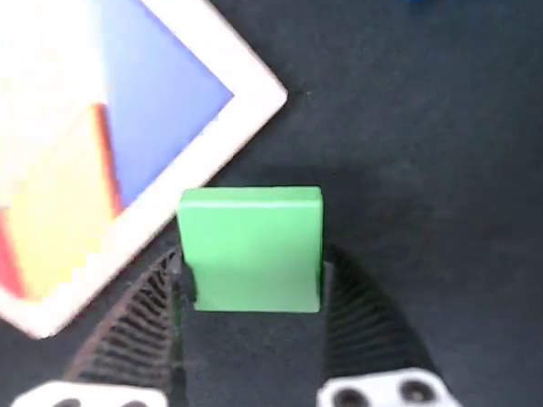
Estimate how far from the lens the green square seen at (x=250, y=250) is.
11.5 centimeters
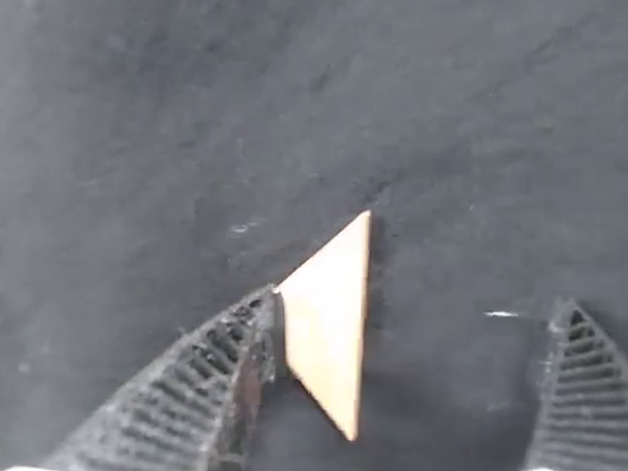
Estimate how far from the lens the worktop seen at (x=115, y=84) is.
12.7 centimeters
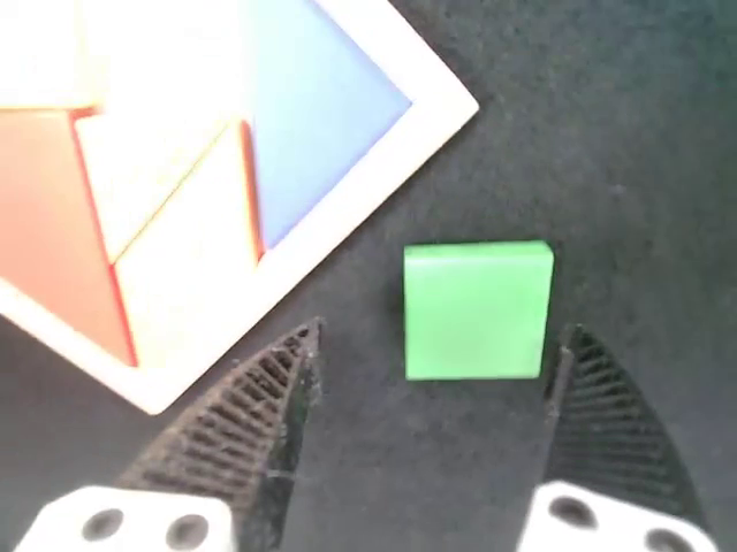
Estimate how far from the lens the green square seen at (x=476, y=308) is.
12.5 centimeters
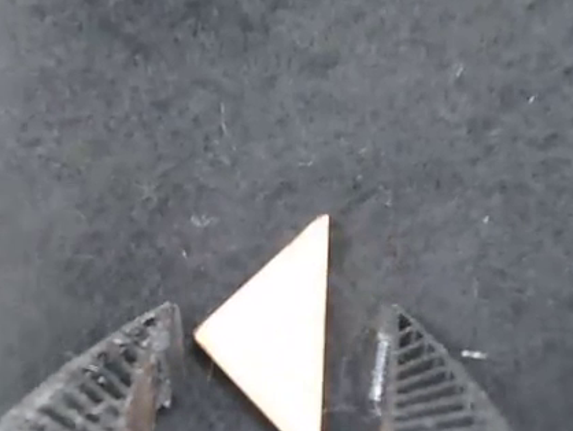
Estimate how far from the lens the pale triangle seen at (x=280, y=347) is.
11.5 centimeters
